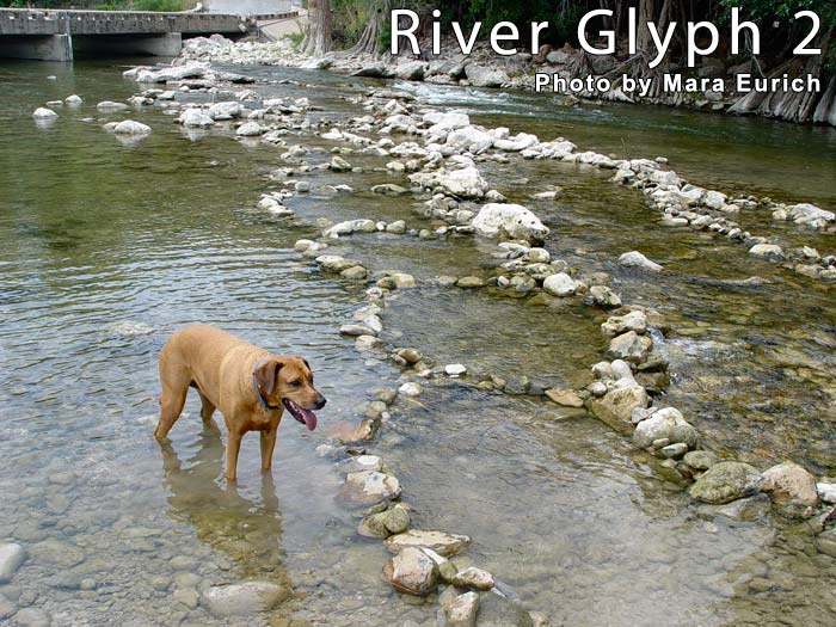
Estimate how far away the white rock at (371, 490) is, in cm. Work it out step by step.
Edge pixels: (340, 492), (400, 483)
Actual size ≈ 36.4 cm
Size in pixels = sqrt((400 - 340)^2 + (492 - 483)^2) = 61 px
Focal length ≈ 810 px
Depth = focal length * actual size / size in pixels = 810 * 36.4 / 61 = 483.3 cm
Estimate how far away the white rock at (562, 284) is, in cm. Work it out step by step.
Edge pixels: (542, 285), (578, 285)
Actual size ≈ 37.8 cm
Size in pixels = 578 - 542 = 36 px
Depth = focal length * actual size / size in pixels = 810 * 37.8 / 36 = 850.5 cm
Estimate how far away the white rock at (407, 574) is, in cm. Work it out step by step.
Edge pixels: (383, 571), (438, 571)
Actual size ≈ 27.7 cm
Size in pixels = 438 - 383 = 55 px
Depth = focal length * actual size / size in pixels = 810 * 27.7 / 55 = 407.9 cm
